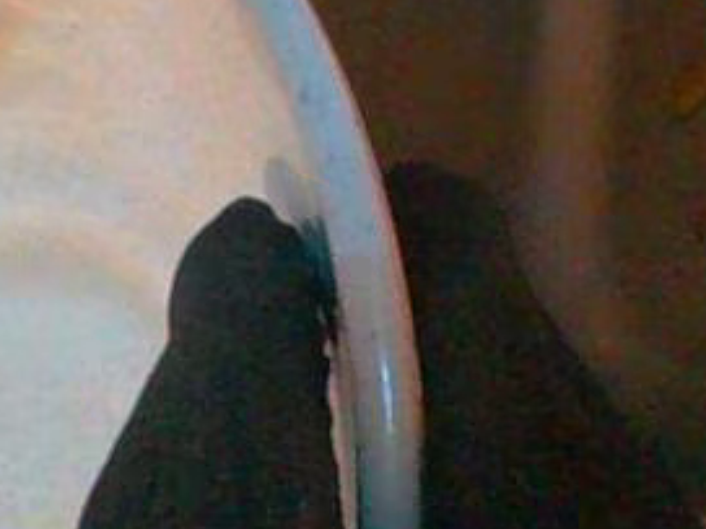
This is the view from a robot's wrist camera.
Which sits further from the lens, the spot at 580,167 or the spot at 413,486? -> the spot at 580,167
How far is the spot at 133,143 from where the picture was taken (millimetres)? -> 126 mm
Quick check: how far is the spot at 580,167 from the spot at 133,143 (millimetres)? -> 375 mm
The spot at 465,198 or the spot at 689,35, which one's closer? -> the spot at 465,198
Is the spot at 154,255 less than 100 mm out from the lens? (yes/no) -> no
